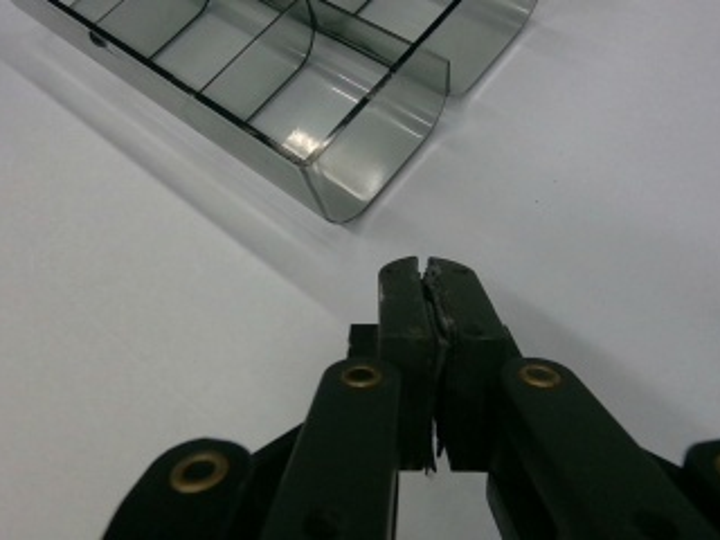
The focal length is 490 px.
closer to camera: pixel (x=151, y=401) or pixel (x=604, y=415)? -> pixel (x=604, y=415)
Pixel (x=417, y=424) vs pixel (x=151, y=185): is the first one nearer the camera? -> yes
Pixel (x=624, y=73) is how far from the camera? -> around 16.8 cm
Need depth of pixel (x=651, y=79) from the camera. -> around 16.5 cm
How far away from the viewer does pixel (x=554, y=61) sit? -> around 17.4 cm
